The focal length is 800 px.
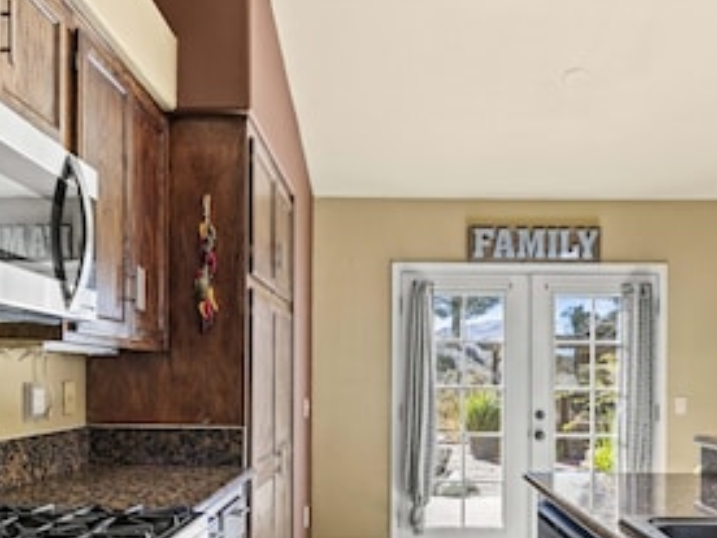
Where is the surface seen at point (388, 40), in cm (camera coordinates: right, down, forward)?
(15, -105, 391)

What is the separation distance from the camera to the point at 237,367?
117 inches

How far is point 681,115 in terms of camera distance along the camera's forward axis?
4407 mm

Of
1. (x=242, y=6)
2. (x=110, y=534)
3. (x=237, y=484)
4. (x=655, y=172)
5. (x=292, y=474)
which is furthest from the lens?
(x=655, y=172)

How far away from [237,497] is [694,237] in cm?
386

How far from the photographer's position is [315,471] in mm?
5184

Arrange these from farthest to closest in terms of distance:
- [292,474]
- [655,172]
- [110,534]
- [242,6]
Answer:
[655,172] > [292,474] > [242,6] > [110,534]

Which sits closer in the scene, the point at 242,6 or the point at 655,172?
the point at 242,6

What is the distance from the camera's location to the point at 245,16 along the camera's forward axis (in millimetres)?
3146

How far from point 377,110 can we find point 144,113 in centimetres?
185

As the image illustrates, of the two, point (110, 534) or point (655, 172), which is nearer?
point (110, 534)

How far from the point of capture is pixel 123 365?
119 inches

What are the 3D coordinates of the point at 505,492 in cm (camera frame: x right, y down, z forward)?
(99, 151, 517)

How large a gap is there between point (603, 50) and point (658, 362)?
2.23 meters

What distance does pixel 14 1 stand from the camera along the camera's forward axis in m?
2.00

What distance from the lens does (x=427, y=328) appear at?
5202 mm

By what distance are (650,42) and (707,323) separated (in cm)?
218

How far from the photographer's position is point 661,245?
529 centimetres

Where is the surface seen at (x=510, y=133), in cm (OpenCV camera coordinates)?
(88, -75, 465)

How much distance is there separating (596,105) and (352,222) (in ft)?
5.82

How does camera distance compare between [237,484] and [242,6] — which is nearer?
[237,484]

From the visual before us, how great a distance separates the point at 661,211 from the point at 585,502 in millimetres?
3688

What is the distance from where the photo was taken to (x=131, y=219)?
106 inches
